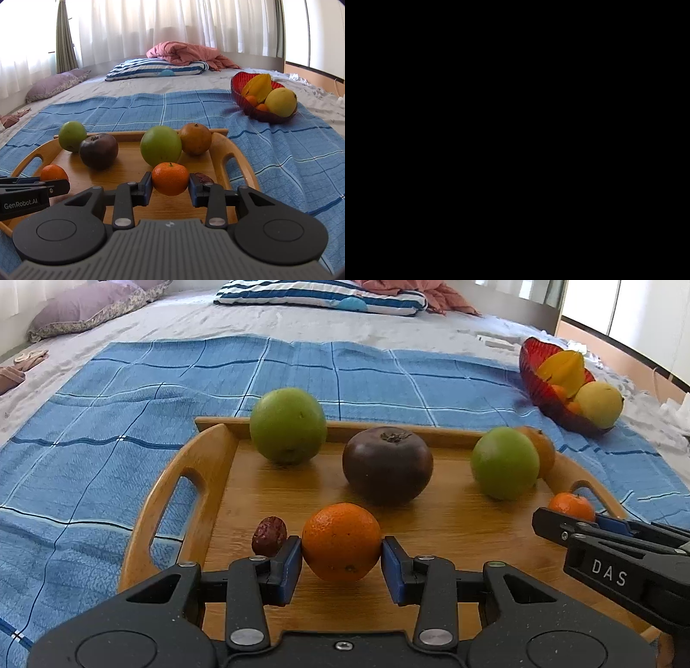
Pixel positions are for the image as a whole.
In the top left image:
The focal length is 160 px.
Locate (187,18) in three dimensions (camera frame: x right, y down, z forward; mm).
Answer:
(172, -1149, 1247)

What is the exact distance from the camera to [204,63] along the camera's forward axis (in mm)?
975

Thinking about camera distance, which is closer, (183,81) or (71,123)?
(71,123)

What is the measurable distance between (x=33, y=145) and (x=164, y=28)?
58.60 inches

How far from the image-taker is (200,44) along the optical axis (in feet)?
4.484

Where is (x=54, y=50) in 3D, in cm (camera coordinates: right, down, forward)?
(-124.3, -92.5, 120.2)

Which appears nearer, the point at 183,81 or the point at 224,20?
the point at 183,81

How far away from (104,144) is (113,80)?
3.229ft

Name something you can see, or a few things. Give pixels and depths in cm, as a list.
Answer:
- red bowl [239, 94]: 37.4 cm

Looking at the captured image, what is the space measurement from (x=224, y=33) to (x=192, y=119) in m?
1.395

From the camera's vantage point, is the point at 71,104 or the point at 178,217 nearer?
the point at 178,217

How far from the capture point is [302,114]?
359 mm

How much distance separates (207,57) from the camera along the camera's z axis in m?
1.112

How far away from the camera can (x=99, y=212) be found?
0.232 feet

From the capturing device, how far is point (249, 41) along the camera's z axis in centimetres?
127.4

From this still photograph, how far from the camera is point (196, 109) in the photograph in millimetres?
428

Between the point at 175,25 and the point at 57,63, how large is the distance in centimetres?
122.7

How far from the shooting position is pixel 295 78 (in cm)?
89.8
